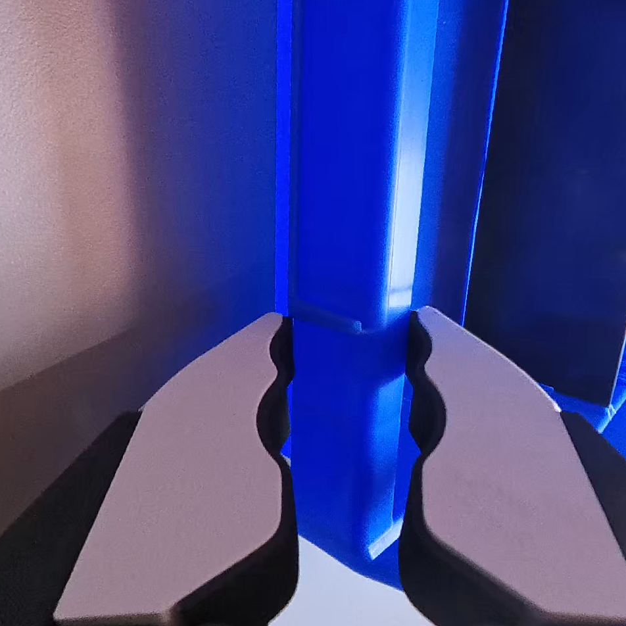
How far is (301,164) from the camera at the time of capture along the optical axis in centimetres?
11.6

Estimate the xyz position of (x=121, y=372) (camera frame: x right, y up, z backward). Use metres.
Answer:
(-0.045, -0.015, -0.129)

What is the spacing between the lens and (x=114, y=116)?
0.12 metres

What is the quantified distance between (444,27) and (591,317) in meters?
0.13

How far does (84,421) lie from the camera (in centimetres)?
12.4

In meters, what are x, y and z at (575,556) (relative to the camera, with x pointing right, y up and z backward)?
(0.034, -0.032, -0.064)

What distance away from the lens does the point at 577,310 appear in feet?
0.72

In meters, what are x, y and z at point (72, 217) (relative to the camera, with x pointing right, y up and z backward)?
(-0.049, 0.019, -0.115)

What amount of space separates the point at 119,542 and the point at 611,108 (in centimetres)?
21.8

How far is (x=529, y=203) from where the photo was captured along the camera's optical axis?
0.23 metres

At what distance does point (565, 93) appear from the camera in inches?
8.26

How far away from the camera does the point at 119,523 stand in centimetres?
7.4

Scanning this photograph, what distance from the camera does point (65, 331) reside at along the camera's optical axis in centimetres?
11.7

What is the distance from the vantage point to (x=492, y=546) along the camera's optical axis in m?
0.07
